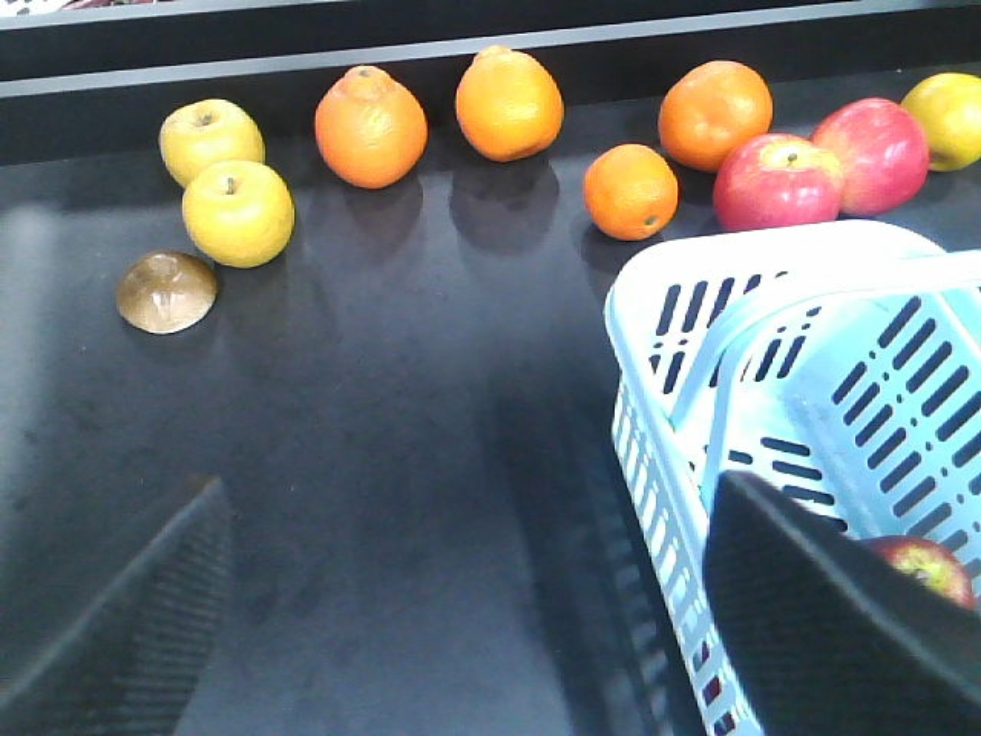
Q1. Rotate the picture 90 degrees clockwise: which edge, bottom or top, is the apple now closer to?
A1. Bottom.

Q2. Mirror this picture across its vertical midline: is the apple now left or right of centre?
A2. Left.

